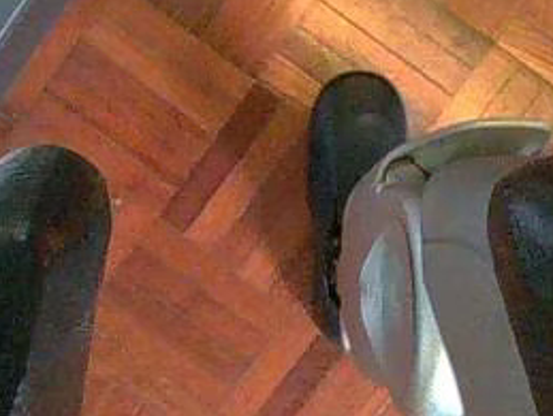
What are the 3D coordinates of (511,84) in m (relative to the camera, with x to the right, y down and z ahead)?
(0.168, -0.090, 0.627)

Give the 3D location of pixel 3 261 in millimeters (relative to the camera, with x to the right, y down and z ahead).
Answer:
(-23, 4, 73)

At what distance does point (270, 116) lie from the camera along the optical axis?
626 millimetres

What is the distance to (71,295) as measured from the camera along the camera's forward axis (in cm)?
8.5

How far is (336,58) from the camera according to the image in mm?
621

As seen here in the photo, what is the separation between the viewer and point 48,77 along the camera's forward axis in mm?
618

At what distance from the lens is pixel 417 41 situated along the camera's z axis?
2.036 feet

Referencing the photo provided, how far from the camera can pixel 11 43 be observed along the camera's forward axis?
22.03 inches

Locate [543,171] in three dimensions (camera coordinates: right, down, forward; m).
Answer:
(0.030, -0.004, 0.100)

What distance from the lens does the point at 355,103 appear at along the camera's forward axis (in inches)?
23.87

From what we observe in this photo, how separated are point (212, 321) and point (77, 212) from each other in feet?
1.854

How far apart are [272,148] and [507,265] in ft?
1.725

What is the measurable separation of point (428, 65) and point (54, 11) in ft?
0.877

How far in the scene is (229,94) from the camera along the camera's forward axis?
623 mm

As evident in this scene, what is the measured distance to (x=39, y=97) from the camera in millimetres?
620
